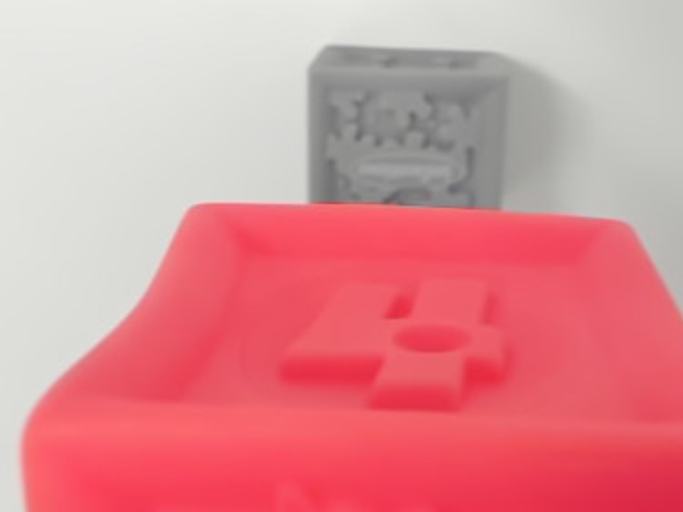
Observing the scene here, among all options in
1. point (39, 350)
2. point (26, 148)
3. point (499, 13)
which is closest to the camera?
point (499, 13)

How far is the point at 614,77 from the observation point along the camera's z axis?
0.962 feet

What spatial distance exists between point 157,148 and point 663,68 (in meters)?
0.169

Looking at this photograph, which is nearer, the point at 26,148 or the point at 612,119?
the point at 612,119

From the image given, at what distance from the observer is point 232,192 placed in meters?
0.316

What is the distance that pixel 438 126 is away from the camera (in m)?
0.253

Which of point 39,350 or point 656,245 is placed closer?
point 656,245

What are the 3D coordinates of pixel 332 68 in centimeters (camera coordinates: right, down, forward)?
(-0.2, -5.1, 25.0)

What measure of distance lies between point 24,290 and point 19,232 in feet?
0.070

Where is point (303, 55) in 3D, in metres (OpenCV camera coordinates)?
(-0.012, -0.065, 0.300)

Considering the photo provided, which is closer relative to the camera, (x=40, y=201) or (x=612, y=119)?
(x=612, y=119)

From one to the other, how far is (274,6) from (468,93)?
0.082 metres

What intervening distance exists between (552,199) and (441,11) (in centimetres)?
7.3

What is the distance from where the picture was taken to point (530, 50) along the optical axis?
0.961ft

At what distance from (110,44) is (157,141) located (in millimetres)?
34

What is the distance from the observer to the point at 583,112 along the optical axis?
0.298 metres

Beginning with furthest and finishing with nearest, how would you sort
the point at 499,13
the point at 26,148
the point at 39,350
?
1. the point at 39,350
2. the point at 26,148
3. the point at 499,13

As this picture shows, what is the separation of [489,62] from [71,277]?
0.162 metres

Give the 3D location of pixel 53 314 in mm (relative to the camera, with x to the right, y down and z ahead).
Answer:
(-100, 20, 337)

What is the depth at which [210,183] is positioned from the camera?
316 mm

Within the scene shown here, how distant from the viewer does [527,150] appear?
11.94 inches

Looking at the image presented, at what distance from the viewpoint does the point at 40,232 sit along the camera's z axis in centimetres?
32.7

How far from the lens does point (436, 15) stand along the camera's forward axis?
0.292 meters
